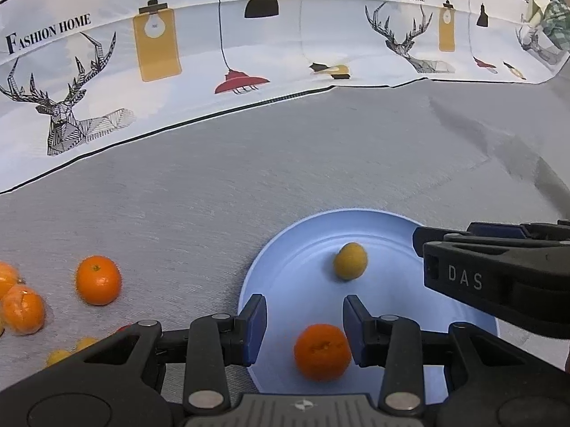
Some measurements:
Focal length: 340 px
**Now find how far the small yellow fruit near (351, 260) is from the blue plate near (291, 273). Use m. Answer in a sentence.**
Between the blue plate near (291, 273) and the small yellow fruit near (351, 260), the distance is 0.048 m.

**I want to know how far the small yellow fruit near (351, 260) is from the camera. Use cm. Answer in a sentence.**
Seen from the camera, the small yellow fruit near (351, 260) lies at a depth of 25.7 cm.

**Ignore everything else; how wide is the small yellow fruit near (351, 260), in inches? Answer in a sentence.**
A gripper closing on the small yellow fruit near (351, 260) needs an opening of about 1.0 in.

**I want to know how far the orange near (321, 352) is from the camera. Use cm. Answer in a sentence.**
From the lens, the orange near (321, 352) is about 20.0 cm away.

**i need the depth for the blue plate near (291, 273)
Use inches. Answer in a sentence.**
The blue plate near (291, 273) lies at roughly 10.3 in from the camera.

